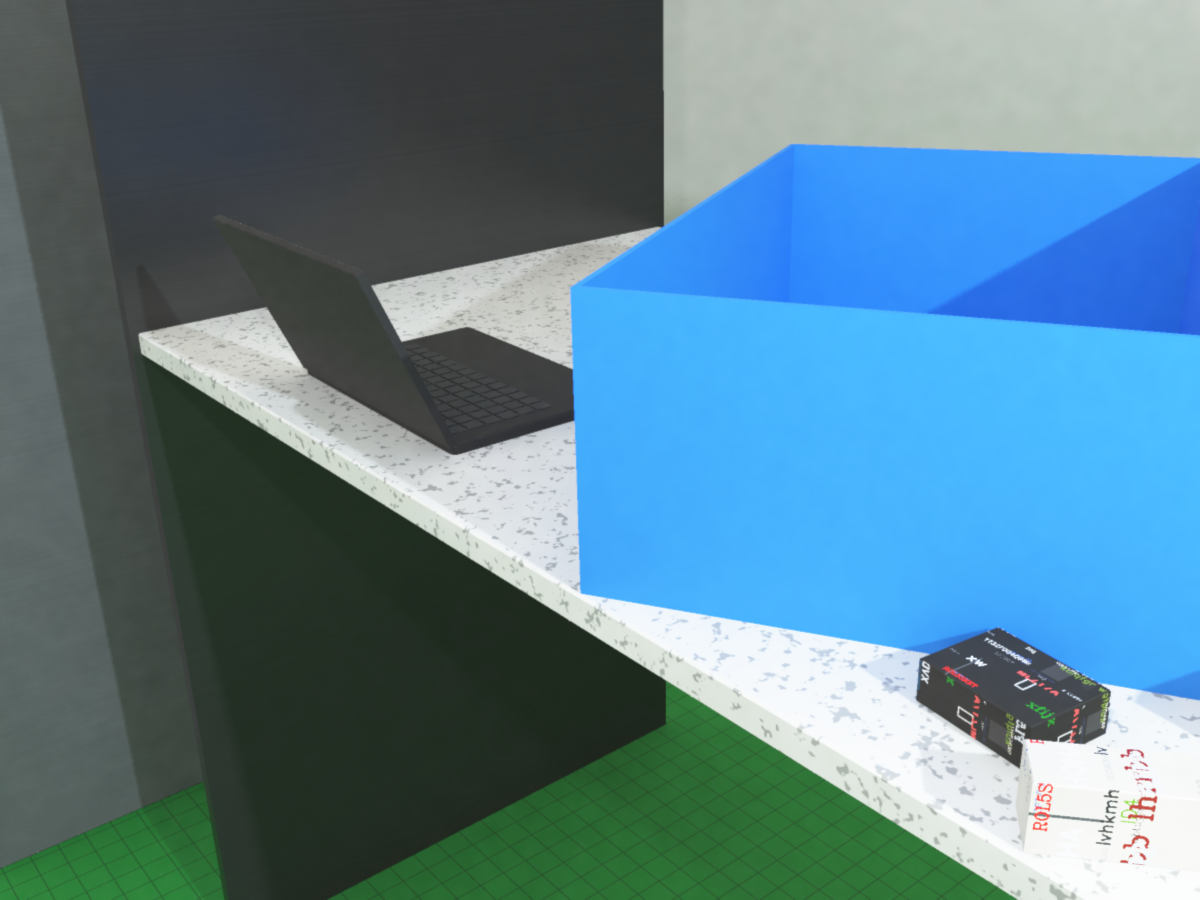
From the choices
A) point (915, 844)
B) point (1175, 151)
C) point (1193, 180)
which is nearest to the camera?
point (1193, 180)

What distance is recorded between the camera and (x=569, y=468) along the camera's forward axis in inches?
42.20

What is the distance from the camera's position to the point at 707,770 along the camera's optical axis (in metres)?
2.194

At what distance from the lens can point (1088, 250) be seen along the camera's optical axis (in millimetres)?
1223

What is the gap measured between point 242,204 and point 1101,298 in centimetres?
99.0

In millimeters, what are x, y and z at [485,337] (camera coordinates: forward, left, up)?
(1391, 129, 126)

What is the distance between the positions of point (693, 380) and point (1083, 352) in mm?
228

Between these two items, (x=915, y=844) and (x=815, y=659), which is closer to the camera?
(x=815, y=659)

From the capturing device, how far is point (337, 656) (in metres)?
1.799

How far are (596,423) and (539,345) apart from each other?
0.600m

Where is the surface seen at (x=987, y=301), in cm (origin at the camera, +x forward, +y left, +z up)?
(127.7, -40.0, 15.3)

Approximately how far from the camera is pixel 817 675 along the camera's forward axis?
764 mm

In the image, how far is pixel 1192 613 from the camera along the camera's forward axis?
71.3cm

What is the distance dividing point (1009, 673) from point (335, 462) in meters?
0.645

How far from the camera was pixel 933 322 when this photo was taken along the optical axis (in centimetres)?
70.6

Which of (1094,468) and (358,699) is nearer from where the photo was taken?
(1094,468)

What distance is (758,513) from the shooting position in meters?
0.792
